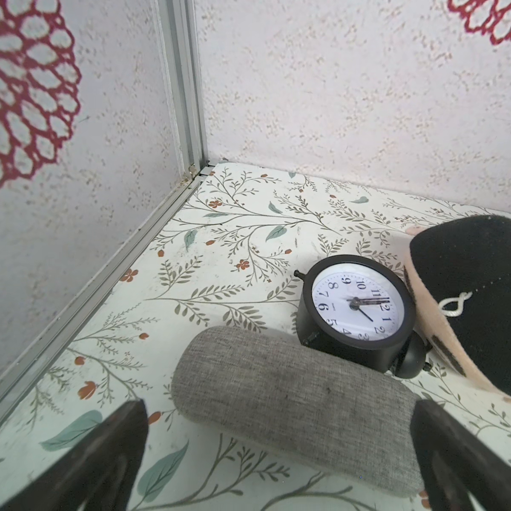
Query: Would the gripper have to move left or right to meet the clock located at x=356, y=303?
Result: Right
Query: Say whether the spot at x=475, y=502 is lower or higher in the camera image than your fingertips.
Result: Lower
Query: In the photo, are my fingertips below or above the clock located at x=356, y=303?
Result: Below
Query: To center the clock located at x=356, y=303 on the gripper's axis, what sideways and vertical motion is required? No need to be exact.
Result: Right: 0.05m, then down: 0.04m
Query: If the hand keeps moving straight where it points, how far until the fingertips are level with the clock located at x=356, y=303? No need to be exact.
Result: ~0.12m
